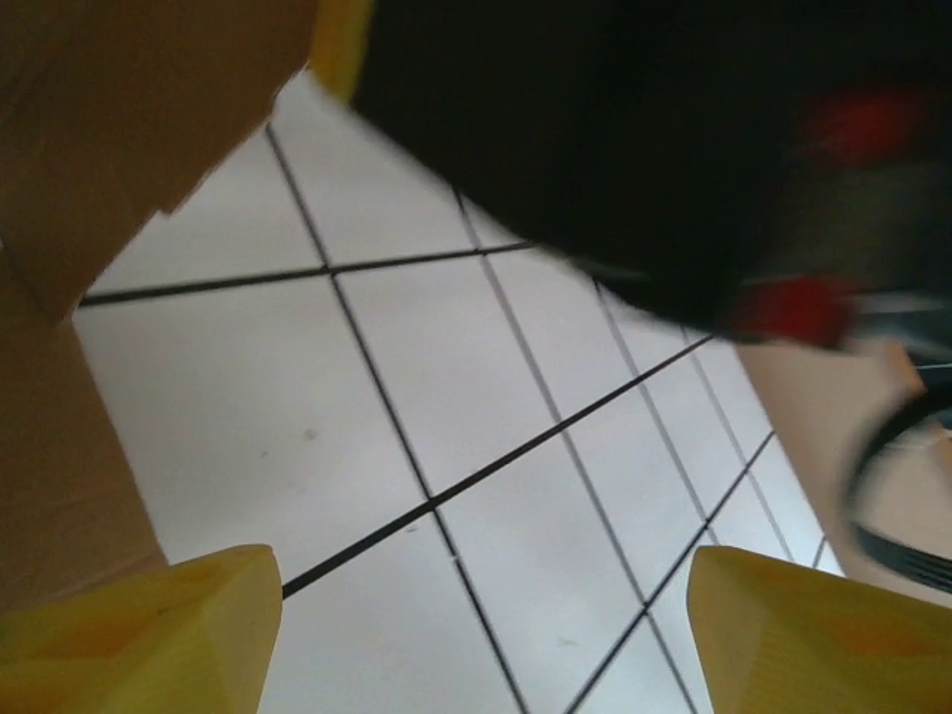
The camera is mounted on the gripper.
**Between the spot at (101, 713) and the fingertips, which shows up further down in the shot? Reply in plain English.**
In the shot, the spot at (101, 713) appears further down.

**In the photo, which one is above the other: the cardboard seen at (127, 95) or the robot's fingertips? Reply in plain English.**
In the photo, the cardboard seen at (127, 95) is above the robot's fingertips.

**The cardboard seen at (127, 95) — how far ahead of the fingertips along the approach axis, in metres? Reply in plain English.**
The forward offset of the cardboard seen at (127, 95) from the gripper's fingertips along the gripper's pointing direction is 0.059 metres.

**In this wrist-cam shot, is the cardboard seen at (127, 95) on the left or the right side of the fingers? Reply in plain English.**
To bring the tool in line with the cardboard seen at (127, 95), nudge it left.

